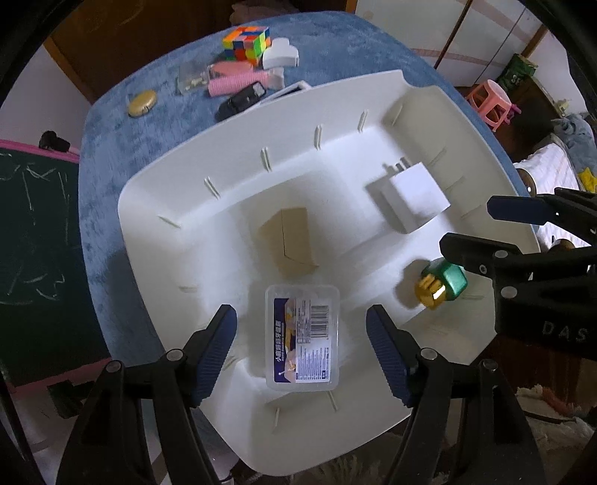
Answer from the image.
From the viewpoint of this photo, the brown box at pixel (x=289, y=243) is 0.188 metres away.
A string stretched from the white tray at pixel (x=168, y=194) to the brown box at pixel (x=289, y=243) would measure 0.115 metres.
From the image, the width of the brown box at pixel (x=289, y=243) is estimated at 0.033 metres.
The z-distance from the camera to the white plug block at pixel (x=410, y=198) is 0.192 metres.
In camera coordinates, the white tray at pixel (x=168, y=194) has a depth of 0.172 metres.
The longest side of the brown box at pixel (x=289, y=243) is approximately 0.059 metres.
